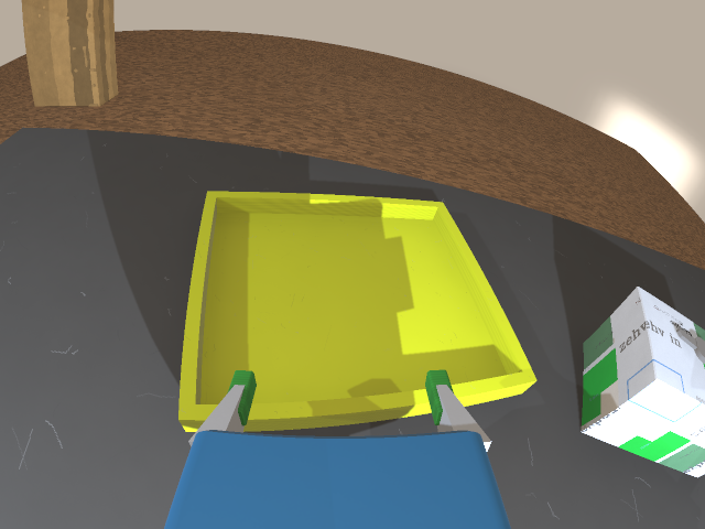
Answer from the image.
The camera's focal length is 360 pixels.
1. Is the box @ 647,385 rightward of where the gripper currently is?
yes
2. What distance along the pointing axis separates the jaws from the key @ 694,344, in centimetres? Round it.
1 centimetre
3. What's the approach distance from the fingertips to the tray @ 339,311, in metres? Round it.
0.08 metres
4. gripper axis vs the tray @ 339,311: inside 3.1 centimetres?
yes
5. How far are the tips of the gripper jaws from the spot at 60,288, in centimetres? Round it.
19 centimetres
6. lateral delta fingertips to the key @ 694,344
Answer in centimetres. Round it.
right 23 centimetres
